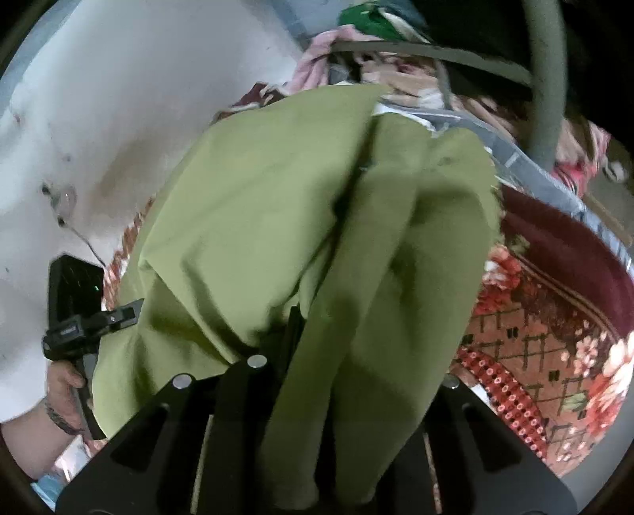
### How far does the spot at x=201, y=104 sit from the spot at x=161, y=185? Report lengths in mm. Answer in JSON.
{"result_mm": 397}

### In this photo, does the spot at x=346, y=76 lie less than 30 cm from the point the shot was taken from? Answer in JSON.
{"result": false}

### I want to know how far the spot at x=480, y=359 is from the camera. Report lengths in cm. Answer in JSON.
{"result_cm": 20.1}

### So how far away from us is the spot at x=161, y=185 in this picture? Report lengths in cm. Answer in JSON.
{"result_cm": 88.5}

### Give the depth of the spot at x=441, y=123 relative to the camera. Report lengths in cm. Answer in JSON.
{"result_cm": 38.3}

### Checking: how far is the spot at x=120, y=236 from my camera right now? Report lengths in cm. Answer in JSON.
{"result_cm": 92.8}

